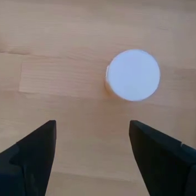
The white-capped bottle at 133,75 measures four centimetres across.
